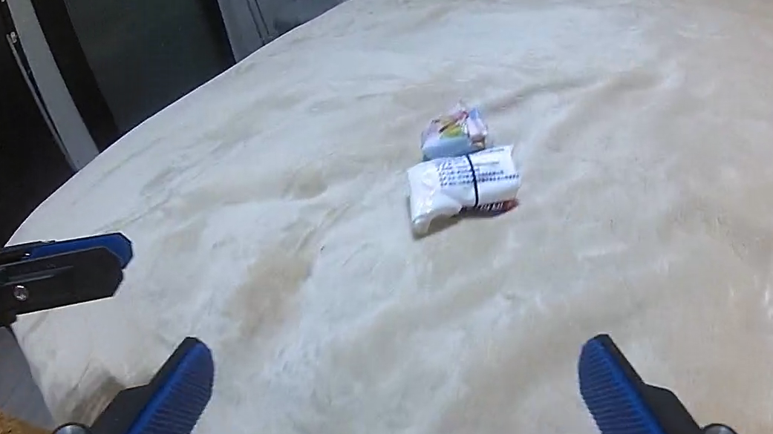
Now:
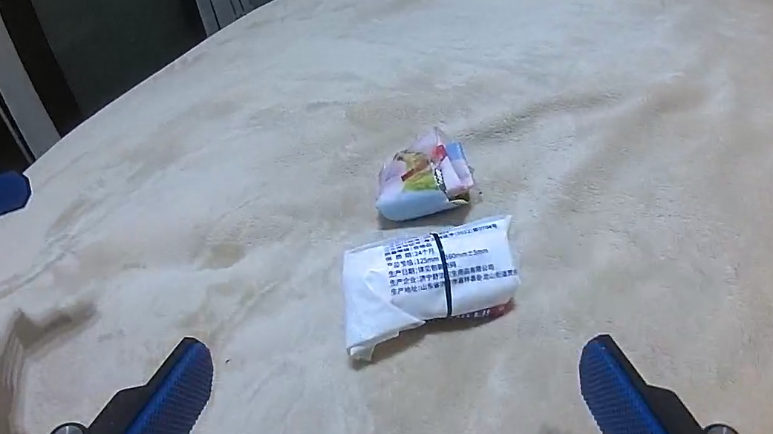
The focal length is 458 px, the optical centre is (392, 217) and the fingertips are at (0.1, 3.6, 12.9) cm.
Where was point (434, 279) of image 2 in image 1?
[467, 178]
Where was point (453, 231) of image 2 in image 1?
[477, 152]
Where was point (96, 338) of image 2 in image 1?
[212, 245]
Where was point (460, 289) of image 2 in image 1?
[483, 185]
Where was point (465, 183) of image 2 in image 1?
[482, 133]
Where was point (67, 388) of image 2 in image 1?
[184, 282]
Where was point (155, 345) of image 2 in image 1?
[265, 243]
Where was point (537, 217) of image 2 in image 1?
[532, 154]
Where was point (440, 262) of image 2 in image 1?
[470, 168]
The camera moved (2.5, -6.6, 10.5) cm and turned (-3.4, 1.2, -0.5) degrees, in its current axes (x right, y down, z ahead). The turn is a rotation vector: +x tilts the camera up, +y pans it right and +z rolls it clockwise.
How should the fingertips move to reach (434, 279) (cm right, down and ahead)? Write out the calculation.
Match in image 1: (467, 178)
Lens distortion: small
Without the rotation = (467, 178) rotated by (3.4, -1.2, 0.5) degrees = (458, 151)
Shift in y = 151 − 279 = -128 px
Pixels from centre = 151 − 217 = -66 px
Depth = (focal length × move down − pixels from centre × move ahead) / shift = (458 × (-6.6) − (-66) × 10.5) / (-128) = (-3022.8 − (-693)) / (-128) = -2329.8 / (-128) = 18.2 cm
Right of the camera = (x − centre x) × depth / focal length = (434 − 392) × 18.2 / 458 = 1.7 cm
Down from the camera = (y − centre y) × depth / focal length = (279 − 217) × 18.2 / 458 = 2.5 cm
Offset = (right, down, depth) − fingertips = (1.7, 2.5, 18.2) − (0.1, 3.6, 12.9) = (1.6, -1.1, 5.3) cm
Between the fingers? no
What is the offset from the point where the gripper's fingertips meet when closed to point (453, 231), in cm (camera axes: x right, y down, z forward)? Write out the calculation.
Match in image 1: (477, 152)
Lens distortion: small
Without the rotation = (477, 152) rotated by (3.4, -1.2, 0.5) degrees = (469, 125)
Shift in y = 125 − 231 = -106 px
Pixels from centre = 125 − 217 = -92 px
Depth = (focal length × move down − pixels from centre × move ahead) / shift = (458 × (-6.6) − (-92) × 10.5) / (-106) = (-3022.8 − (-966)) / (-106) = -2056.8 / (-106) = 19.4 cm
Right of the camera = (x − centre x) × depth / focal length = (453 − 392) × 19.4 / 458 = 2.6 cm
Down from the camera = (y − centre y) × depth / focal length = (231 − 217) × 19.4 / 458 = 0.6 cm
Offset = (right, down, depth) − fingertips = (2.6, 0.6, 19.4) − (0.1, 3.6, 12.9) = (2.5, -3.0, 6.5) cm
Between the fingers? no
